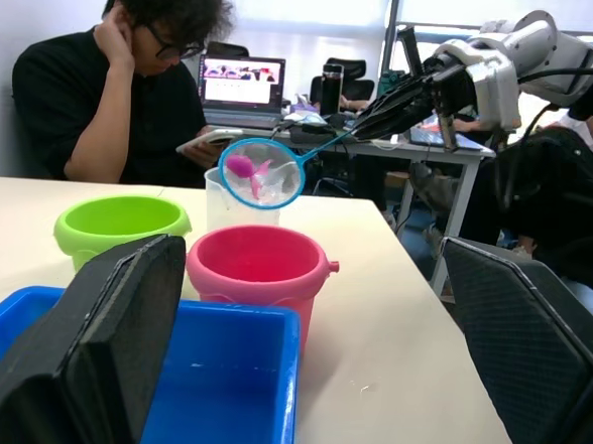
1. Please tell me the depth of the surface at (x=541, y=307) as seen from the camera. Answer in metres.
0.066 metres
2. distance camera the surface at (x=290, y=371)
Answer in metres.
0.229 metres
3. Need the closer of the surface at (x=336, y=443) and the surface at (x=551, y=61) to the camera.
the surface at (x=336, y=443)
